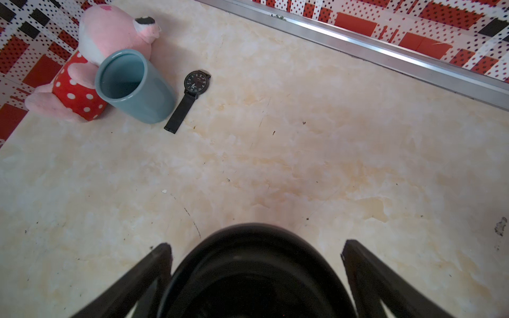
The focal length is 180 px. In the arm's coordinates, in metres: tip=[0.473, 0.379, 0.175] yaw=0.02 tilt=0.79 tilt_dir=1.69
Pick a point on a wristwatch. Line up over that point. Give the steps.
Wristwatch: at (197, 81)
Where the gripper would land: (268, 235)
Gap right in the picture ≈ -0.117 m
Gap up in the picture ≈ 0.226 m
Picture right, in the arm's axes = (cos(yaw), sin(yaw)) = (cos(0.02), sin(0.02)) = (1.000, 0.020)
Picture up, in the arm's axes = (-sin(yaw), cos(yaw)) = (-0.020, 1.000)
Move = gap right × picture right + gap up × picture up = -0.117 × (1.000, 0.020) + 0.226 × (-0.020, 1.000) = (-0.122, 0.224) m
New position = tip + move = (0.473, 0.379) + (-0.122, 0.224) = (0.351, 0.603) m
Distance to move = √((-0.122)² + 0.224²) = 0.255 m
Already lined up (within 0.02 m)? 0.255 ≥ 0.02, so no
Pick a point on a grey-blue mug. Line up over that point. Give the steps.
Grey-blue mug: at (122, 70)
Where the gripper would land: (268, 235)
Gap right in the picture ≈ -0.206 m
Gap up in the picture ≈ 0.209 m
Picture right, in the arm's axes = (cos(yaw), sin(yaw)) = (cos(0.02), sin(0.02)) = (1.000, 0.020)
Picture up, in the arm's axes = (-sin(yaw), cos(yaw)) = (-0.020, 1.000)
Move = gap right × picture right + gap up × picture up = -0.206 × (1.000, 0.020) + 0.209 × (-0.020, 1.000) = (-0.210, 0.205) m
New position = tip + move = (0.473, 0.379) + (-0.210, 0.205) = (0.263, 0.584) m
Distance to move = √((-0.210)² + 0.205²) = 0.293 m
Already lined up (within 0.02 m)? 0.293 ≥ 0.02, so no
